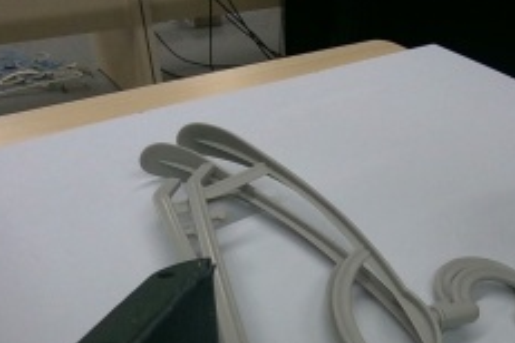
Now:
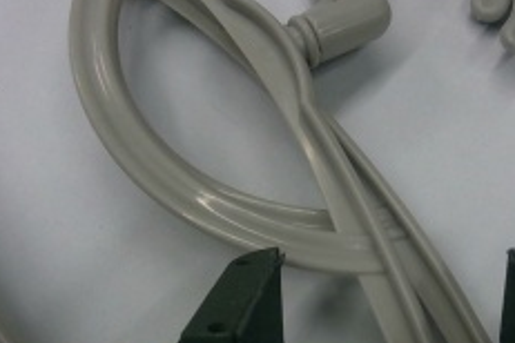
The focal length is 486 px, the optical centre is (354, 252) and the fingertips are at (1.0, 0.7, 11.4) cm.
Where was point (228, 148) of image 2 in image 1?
out of view
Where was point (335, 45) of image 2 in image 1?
[450, 322]
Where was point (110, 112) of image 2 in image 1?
[345, 320]
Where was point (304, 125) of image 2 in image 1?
out of view
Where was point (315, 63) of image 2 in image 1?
[442, 328]
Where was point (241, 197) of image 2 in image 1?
out of view
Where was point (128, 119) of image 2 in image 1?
[351, 324]
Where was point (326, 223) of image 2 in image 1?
out of view
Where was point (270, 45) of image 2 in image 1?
[421, 315]
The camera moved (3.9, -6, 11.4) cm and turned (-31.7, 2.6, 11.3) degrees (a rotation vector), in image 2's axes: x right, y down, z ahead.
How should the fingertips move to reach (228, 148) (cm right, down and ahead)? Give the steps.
Match in image 1: out of view, so can't triangulate
Estimated depth ≈ 13.7 cm
Right of the camera = (x - centre x) · depth / focal length = (228 - 354) · 13.7 / 486 = -3.6 cm
Down from the camera = (y - centre y) · depth / focal length = (148 - 252) · 13.7 / 486 = -2.9 cm
Offset = (right, down, depth) - fingertips = (-3.6, -2.9, 13.7) - (1.0, 0.7, 11.4) = (-4.6, -3.6, 2.3) cm
Would closing now pinch that exact spot? no
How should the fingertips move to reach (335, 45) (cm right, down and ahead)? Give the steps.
Match in image 1: (450, 322)
Lens distortion: small
With the camera's turn undone = (450, 322) rotated by (31.7, -2.6, -11.3) degrees = (419, 22)
Disparity in x = 419 - 335 = 84 px
Pixels from centre = 419 - 354 = 65 px
Depth = (focal length · move right - pixels from centre · move ahead) / disparity = (486 · 3.9 - 65 · 11.4) / 84 = (1895.4 - 741) / 84 = 1154.4 / 84 = 13.7 cm
Right of the camera = (x - centre x) · depth / focal length = (335 - 354) · 13.7 / 486 = -0.5 cm
Down from the camera = (y - centre y) · depth / focal length = (45 - 252) · 13.7 / 486 = -5.8 cm
Offset = (right, down, depth) - fingertips = (-0.5, -5.8, 13.7) - (1.0, 0.7, 11.4) = (-1.5, -6.5, 2.3) cm
Would closing now pinch that exact spot? no
